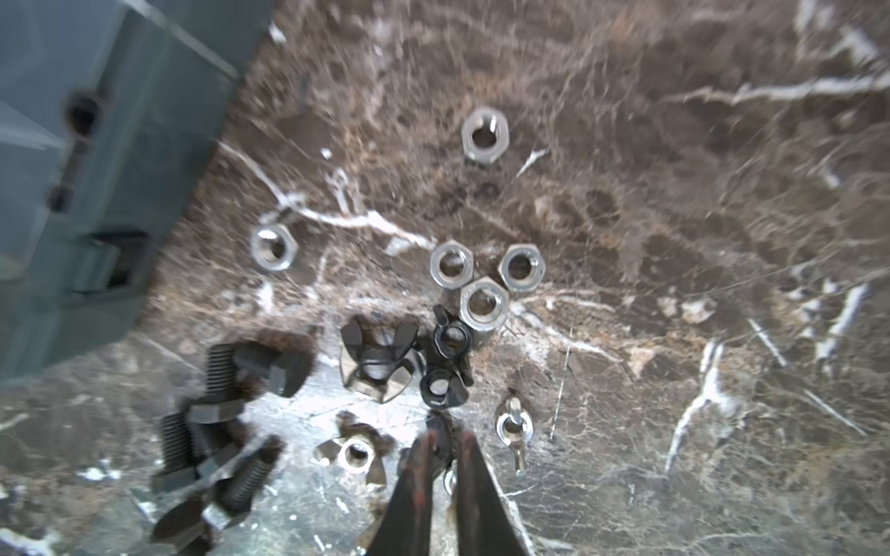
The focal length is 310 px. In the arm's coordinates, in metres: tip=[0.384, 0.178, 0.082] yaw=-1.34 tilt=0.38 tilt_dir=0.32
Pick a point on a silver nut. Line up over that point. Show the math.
Silver nut: pixel (483, 132)
Where the gripper would land: (450, 370)
Gap right in the picture ≈ 0.016 m
Gap up in the picture ≈ 0.110 m
Picture right, in the arm's axes = (cos(yaw), sin(yaw)) = (cos(-1.34), sin(-1.34)) = (0.229, -0.973)
Picture up, in the arm's axes = (-sin(yaw), cos(yaw)) = (0.973, 0.229)
Move = gap right × picture right + gap up × picture up = 0.016 × (0.229, -0.973) + 0.110 × (0.973, 0.229) = (0.111, 0.010) m
Target = tip + move = (0.384, 0.178) + (0.111, 0.010) = (0.495, 0.188) m
Distance to move = √(0.111² + 0.010²) = 0.111 m
Already lined up (within 0.02 m)? 0.111 ≥ 0.02, so no
